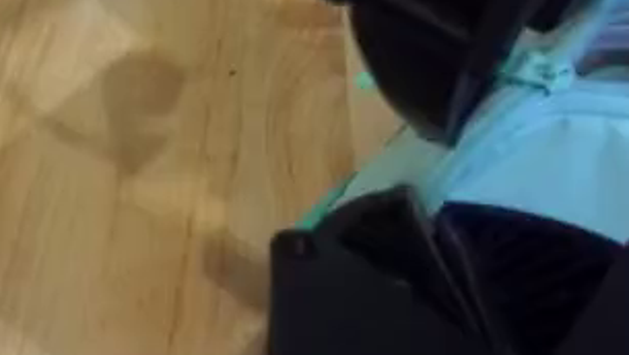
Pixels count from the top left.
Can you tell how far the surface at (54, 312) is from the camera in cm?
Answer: 24.4 cm
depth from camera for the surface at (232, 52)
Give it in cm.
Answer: 33.0 cm
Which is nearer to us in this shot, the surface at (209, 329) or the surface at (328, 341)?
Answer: the surface at (328, 341)
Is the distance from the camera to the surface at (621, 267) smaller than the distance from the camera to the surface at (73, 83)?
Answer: yes
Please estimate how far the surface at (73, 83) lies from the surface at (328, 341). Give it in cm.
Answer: 22.2 cm
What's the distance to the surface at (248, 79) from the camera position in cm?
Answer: 32.1 cm
